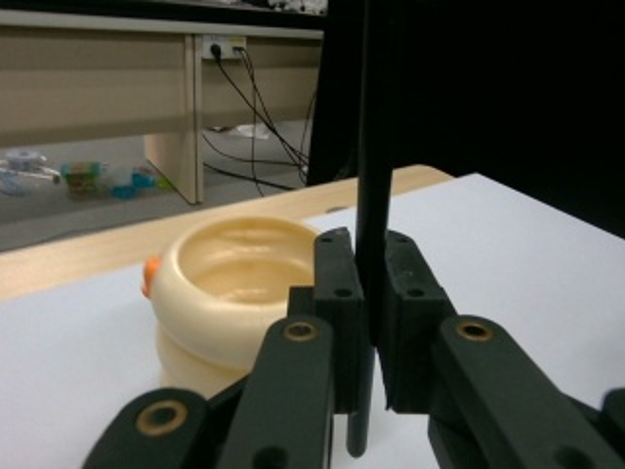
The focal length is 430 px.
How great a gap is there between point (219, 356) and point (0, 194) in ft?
6.781

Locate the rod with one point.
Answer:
(374, 147)

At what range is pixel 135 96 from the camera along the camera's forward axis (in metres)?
1.538

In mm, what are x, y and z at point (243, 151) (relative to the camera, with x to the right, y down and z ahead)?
(-401, -482, 2478)

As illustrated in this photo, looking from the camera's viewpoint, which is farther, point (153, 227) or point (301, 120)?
point (301, 120)

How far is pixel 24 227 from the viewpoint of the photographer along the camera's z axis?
5.317 feet

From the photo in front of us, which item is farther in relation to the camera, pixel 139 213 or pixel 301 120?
pixel 301 120

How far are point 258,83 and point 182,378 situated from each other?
5.578 ft

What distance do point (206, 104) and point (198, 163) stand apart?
24.7 cm

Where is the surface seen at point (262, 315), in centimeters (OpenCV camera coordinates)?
(-2.1, 3.4, 17.9)

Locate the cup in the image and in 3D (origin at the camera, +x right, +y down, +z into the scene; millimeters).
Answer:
(225, 284), at (-52, 30, 255)

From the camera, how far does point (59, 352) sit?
0.272m

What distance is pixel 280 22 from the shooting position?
116.6 cm

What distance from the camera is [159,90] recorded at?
61.78 inches

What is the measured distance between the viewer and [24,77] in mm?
1333

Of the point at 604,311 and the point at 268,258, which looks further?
the point at 604,311

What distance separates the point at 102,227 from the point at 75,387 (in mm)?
1576

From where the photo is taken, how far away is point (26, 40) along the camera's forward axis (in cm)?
128.7

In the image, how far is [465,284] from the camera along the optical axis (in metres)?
0.381
